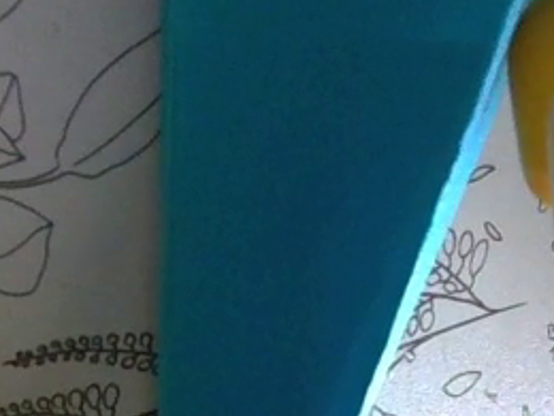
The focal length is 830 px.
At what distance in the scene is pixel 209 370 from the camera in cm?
8.4

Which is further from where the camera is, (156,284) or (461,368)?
(461,368)

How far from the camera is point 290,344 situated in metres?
0.085

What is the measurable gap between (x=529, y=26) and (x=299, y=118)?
25 mm

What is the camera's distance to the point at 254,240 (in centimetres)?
8.3

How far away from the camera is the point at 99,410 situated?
0.266 ft

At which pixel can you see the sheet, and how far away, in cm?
(310,109), 8.2 cm

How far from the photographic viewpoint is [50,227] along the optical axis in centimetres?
7.8

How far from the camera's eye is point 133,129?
3.24 inches

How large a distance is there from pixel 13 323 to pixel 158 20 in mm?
32

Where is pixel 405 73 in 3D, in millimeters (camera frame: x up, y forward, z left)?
(12, 81, -12)

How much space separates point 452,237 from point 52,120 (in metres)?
0.053

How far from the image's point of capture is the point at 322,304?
0.084 metres

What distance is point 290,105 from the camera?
0.268 ft

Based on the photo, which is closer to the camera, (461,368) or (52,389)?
(52,389)

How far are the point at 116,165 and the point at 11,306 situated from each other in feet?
0.055

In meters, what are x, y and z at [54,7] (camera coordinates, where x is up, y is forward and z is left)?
(0.018, 0.078, 0.020)
